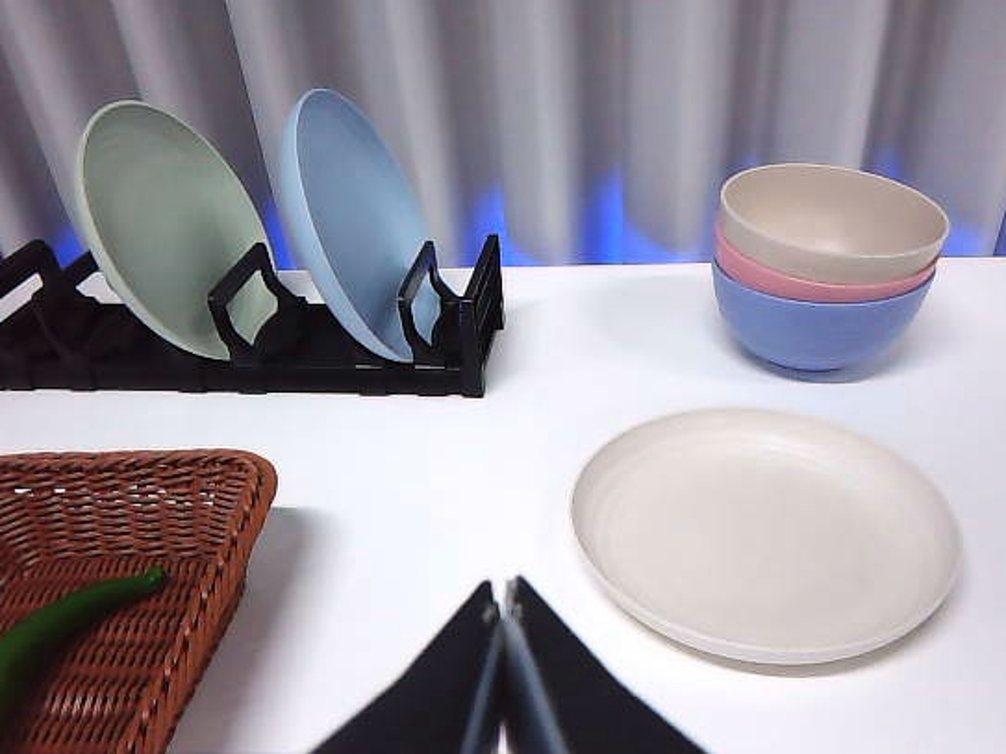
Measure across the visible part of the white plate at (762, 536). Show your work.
Actual size ≈ 18.7 cm
Edge pixels: (573, 505), (957, 569)
Size in the image = √((957 - 573)² + (569 - 505)²) = 389 px
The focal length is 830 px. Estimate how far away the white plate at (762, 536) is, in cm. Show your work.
Distance = focal length × actual size / size in the image = 830 × 18.7 / 389 = 39.9 cm
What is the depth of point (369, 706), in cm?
9.2
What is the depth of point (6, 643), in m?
0.378
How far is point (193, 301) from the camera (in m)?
0.613
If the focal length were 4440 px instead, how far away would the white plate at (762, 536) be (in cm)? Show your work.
Distance = focal length × actual size / size in the image = 4440 × 18.7 / 389 = 213.4 cm
